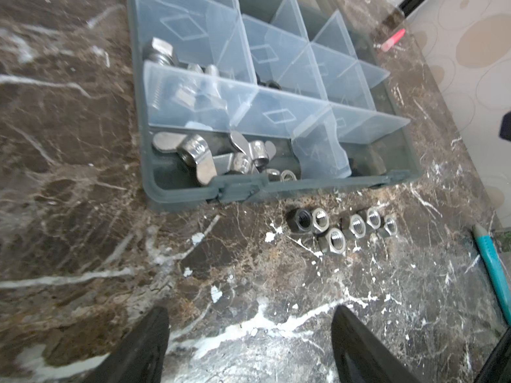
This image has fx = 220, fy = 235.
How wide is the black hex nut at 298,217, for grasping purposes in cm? 2.5 cm.
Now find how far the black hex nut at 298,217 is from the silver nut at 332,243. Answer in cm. 5.0 cm.
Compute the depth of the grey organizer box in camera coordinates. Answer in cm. 18.5 cm.
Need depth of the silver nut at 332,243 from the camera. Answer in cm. 22.2 cm.
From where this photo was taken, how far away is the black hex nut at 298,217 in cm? 20.5 cm.
